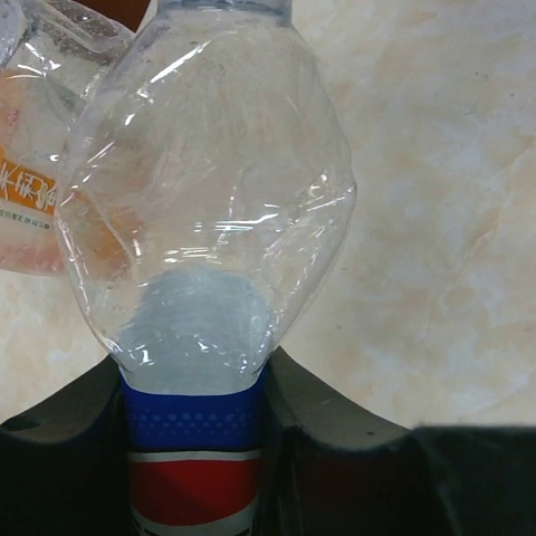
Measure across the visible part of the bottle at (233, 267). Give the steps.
Real span: about 5.2 cm
Edge pixels: (67, 267), (328, 267)
Apparent span = 328 - 67 = 261 px
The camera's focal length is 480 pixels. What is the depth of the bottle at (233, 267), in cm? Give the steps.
Distance = focal length * real span / apparent span = 480 * 5.2 / 261 = 9.6 cm
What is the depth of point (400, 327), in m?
0.234
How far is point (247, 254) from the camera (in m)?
0.091
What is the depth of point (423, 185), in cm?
24.0
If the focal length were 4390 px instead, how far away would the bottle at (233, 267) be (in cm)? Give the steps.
Distance = focal length * real span / apparent span = 4390 * 5.2 / 261 = 87.5 cm
